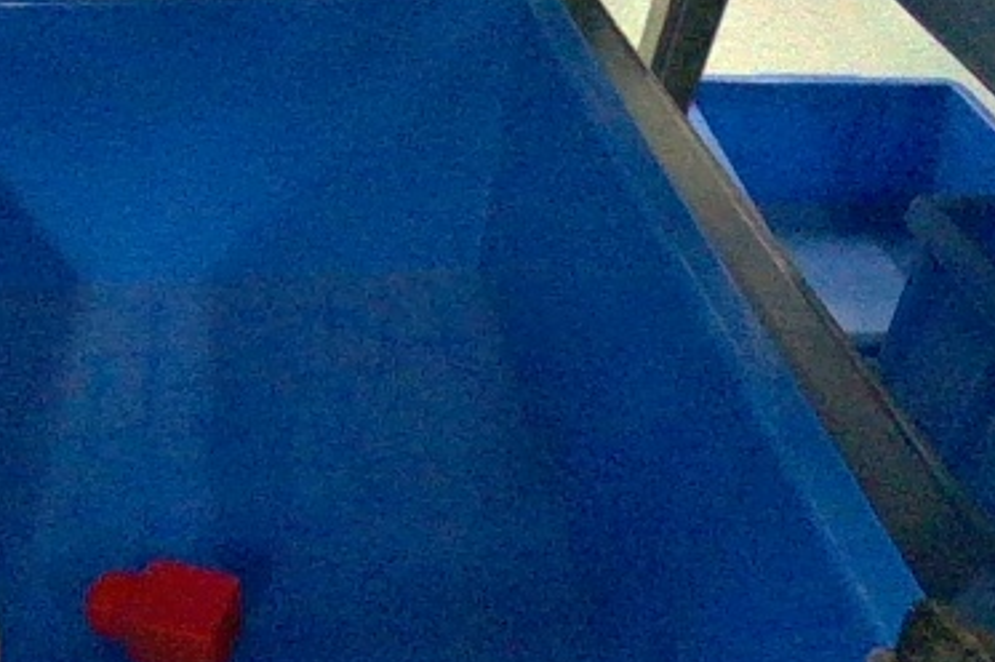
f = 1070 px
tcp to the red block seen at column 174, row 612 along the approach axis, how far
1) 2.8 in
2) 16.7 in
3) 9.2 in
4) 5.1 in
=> 3) 9.2 in
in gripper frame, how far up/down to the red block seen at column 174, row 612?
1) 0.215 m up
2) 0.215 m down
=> 2) 0.215 m down
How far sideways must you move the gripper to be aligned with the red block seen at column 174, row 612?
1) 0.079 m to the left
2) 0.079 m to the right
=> 1) 0.079 m to the left
